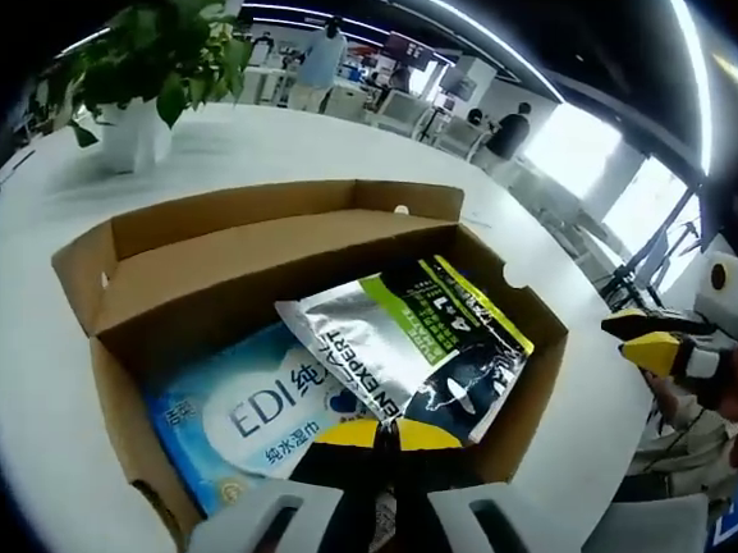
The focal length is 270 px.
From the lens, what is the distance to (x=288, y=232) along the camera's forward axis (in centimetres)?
20.7

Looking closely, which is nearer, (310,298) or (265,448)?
(265,448)

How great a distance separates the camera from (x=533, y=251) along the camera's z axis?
0.576m

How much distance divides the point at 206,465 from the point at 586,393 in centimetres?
44.8

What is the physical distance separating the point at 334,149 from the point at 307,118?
0.928 feet

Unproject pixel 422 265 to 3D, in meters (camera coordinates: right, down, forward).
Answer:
(0.042, -0.009, 0.211)

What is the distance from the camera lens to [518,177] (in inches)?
153.38

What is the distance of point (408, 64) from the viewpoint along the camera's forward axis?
7.556 feet

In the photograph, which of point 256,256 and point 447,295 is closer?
point 256,256

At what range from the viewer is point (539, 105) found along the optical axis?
11.919 feet

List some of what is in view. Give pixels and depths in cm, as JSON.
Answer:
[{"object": "silver pouch", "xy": [403, 344], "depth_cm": 14.7}, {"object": "blue wipes pack", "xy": [255, 415], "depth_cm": 11.8}]

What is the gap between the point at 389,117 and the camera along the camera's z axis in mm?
2204

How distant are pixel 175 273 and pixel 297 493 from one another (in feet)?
0.421

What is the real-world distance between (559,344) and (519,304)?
0.180ft

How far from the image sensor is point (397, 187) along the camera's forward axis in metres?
0.305

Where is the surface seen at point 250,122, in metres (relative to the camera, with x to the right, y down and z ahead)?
(-0.312, -0.401, 0.567)

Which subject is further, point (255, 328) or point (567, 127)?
point (567, 127)

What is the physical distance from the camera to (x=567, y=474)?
17.1cm
